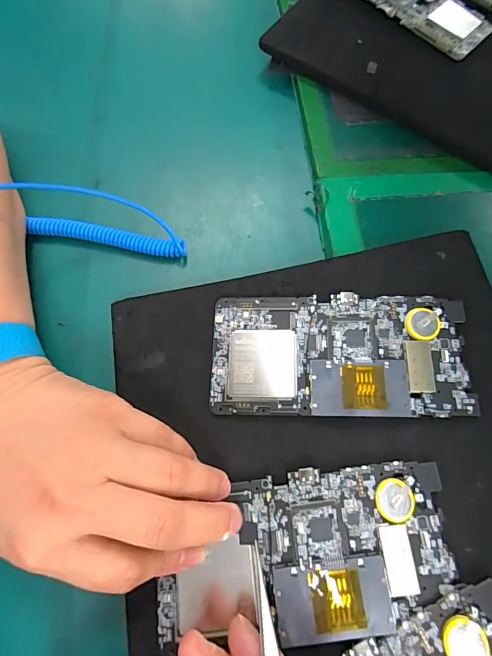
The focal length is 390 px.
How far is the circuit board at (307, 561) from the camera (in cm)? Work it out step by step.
Edges: (157, 618), (452, 554)
Actual size ≈ 16.1 cm
Size in pixels = √((452 − 157)² + (618 − 554)²) = 302 px
Distance from the camera = focal length × actual size ÷ size in pixels = 390 × 16.1 ÷ 302 = 20.8 cm
